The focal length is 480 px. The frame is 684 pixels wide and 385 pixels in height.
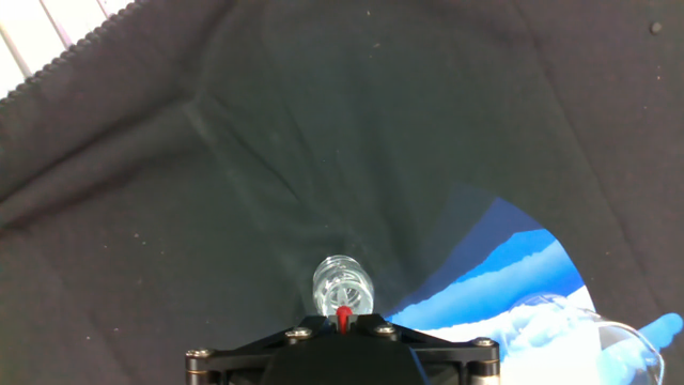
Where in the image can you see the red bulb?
(342, 319)

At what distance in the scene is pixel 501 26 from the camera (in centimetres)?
41.0

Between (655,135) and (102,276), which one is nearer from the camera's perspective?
(102,276)

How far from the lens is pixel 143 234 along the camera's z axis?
0.399m

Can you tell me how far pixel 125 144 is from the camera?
387mm

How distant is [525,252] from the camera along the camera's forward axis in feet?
1.398

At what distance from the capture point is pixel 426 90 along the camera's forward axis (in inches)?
16.10

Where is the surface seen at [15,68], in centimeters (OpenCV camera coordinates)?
(-26.2, -10.3, 38.1)

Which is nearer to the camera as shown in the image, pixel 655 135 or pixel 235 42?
pixel 235 42

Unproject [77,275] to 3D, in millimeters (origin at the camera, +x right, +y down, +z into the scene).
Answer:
(-220, 62, 397)

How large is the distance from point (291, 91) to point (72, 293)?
245 mm

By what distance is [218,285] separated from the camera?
40.7 centimetres

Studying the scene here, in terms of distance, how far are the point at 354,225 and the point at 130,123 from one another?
7.82 inches

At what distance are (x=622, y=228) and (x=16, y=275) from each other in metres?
0.517

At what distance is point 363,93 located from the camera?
1.328 feet

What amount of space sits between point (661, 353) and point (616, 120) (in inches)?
8.58

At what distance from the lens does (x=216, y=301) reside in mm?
408
